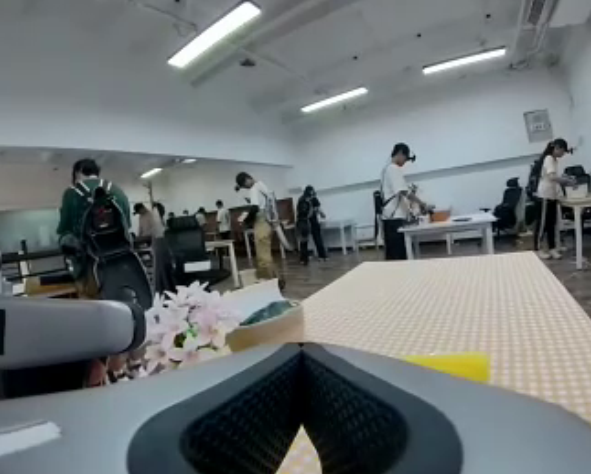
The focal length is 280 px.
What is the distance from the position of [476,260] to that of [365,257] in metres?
3.94

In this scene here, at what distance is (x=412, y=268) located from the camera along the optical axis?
3.779 ft

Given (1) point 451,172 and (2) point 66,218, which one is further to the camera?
(1) point 451,172

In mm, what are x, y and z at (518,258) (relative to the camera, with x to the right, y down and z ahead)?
(882, 109, 922)

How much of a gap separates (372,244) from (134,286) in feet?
15.82

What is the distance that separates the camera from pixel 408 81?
14.263 feet

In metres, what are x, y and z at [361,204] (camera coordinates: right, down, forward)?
(1.374, -0.672, 5.626)

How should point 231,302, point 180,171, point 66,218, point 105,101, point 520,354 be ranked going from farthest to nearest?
point 180,171, point 105,101, point 66,218, point 231,302, point 520,354

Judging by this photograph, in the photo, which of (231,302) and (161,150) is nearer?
(231,302)

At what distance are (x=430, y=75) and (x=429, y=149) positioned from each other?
1.35 metres

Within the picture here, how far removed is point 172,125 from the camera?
3646mm

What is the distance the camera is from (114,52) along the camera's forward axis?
2799mm

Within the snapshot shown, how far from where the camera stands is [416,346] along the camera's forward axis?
53.1 cm

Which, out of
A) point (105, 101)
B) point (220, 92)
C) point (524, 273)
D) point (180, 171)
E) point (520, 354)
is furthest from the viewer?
point (180, 171)

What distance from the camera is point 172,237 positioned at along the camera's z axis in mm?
3060

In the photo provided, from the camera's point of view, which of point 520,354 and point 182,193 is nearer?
point 520,354

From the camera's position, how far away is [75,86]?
2503mm

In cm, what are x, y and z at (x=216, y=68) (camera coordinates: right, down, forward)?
(-120.0, -248.5, 358.8)

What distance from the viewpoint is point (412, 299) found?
0.80m

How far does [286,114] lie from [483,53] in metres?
3.97

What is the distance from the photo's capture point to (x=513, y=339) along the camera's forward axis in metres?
0.45

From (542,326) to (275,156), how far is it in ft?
17.84

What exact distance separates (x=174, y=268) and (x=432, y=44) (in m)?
4.78
